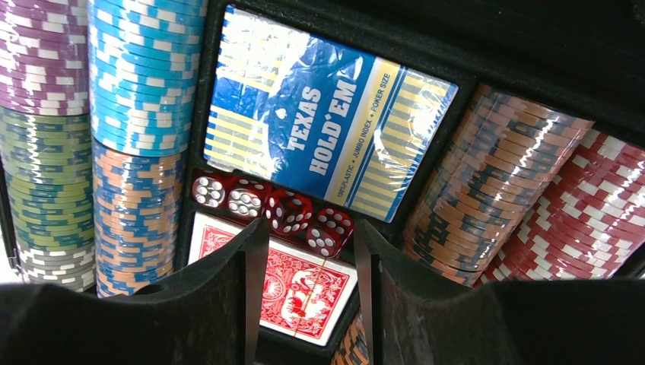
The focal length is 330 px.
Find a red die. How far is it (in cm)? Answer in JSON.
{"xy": [290, 208], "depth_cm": 15.7}
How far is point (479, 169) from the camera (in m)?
0.118
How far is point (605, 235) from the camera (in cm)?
11.7
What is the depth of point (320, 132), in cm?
13.6
